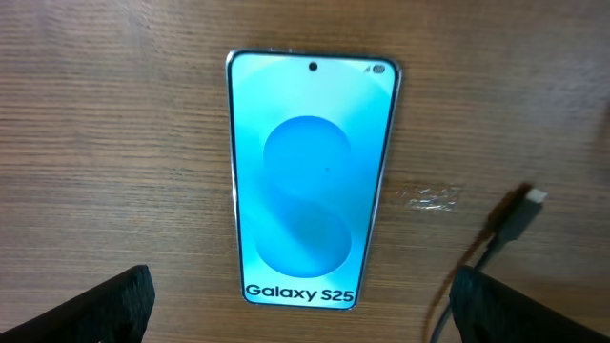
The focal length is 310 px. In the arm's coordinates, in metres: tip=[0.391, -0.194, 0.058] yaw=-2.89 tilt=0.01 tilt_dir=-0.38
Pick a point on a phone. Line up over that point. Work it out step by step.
Phone: pixel (312, 101)
Going straight down, the gripper lands at: (305, 187)
Error right in the image ≈ 0.002 m
Error up in the image ≈ 0.042 m
Image right, in the arm's axes = (cos(yaw), sin(yaw)) = (cos(-2.89), sin(-2.89)) = (-0.969, -0.249)
Image up, in the arm's axes = (-sin(yaw), cos(yaw)) = (0.249, -0.969)
Move = error right × image right + error up × image up = 0.002 × (-0.969, -0.249) + 0.042 × (0.249, -0.969) = (0.009, -0.041) m
Target = tip + move = (0.391, -0.194) + (0.009, -0.041) = (0.400, -0.235) m
Distance to move = √(0.009² + (-0.041)²) = 0.042 m
Already lined up (within 0.02 m)? 0.042 ≥ 0.02, so no
